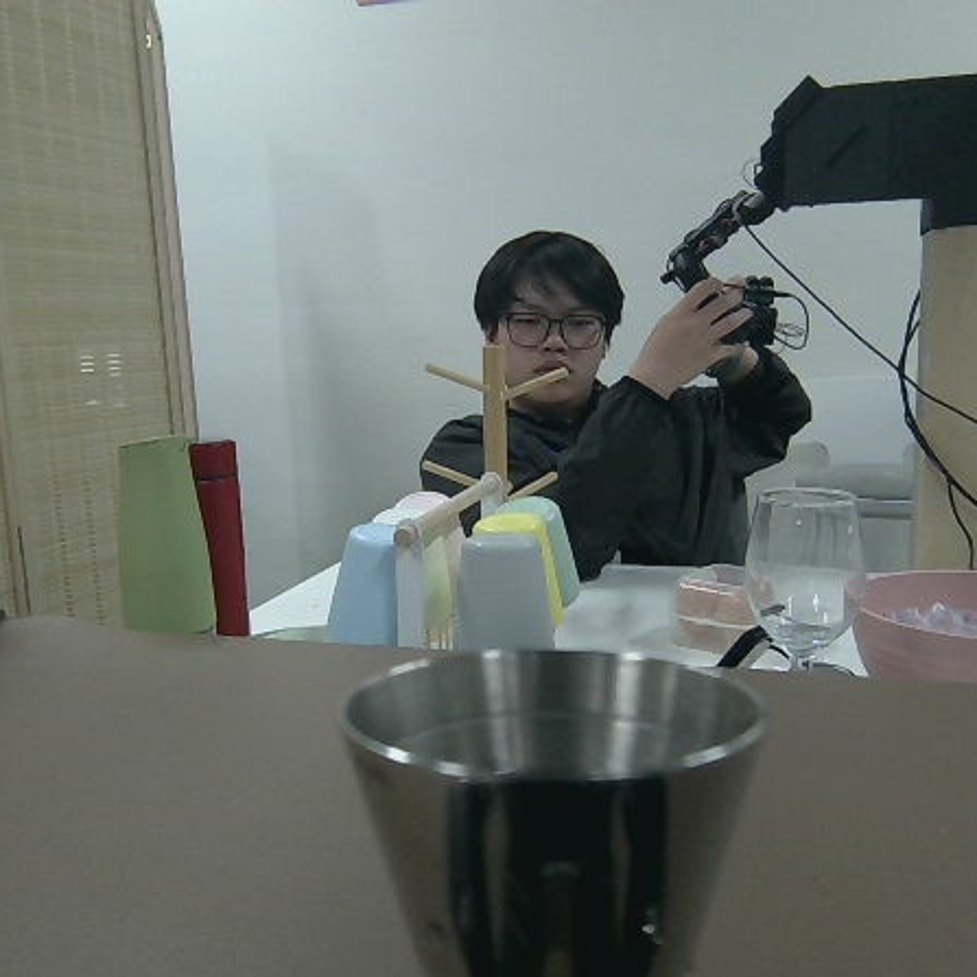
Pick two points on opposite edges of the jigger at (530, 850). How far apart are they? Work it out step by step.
Real size ~ 3.6 cm
Edge pixels: (383, 850), (722, 850)
Size in pixels = 722 - 383 = 339 px
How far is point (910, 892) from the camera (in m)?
0.371
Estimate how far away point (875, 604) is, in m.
0.818
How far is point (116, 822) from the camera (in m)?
0.446
